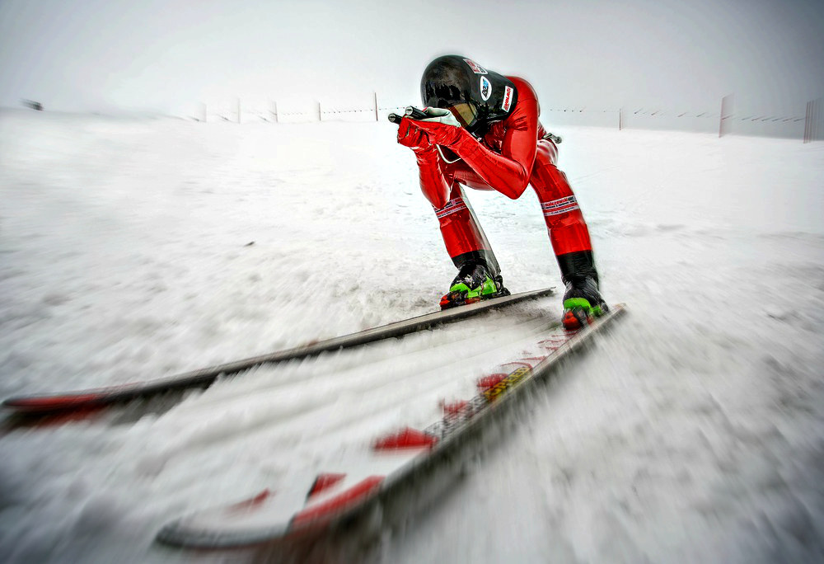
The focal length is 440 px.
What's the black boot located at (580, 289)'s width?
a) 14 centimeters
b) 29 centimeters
a
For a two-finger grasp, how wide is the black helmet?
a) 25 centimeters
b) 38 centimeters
a
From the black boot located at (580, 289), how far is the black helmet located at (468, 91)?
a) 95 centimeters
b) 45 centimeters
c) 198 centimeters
a
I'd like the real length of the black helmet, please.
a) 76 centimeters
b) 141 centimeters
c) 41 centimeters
c
